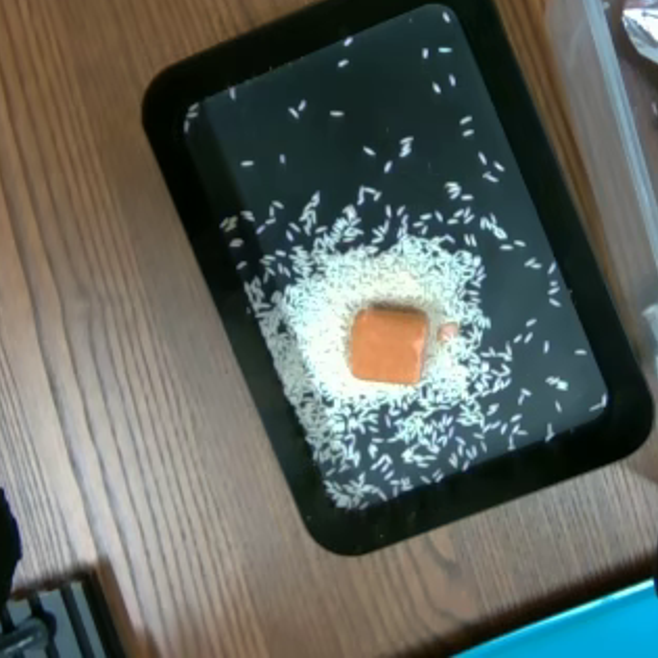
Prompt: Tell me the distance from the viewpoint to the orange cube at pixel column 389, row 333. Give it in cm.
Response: Close to 35.5 cm.

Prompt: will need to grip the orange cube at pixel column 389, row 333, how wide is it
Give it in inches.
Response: About 1.5 in.

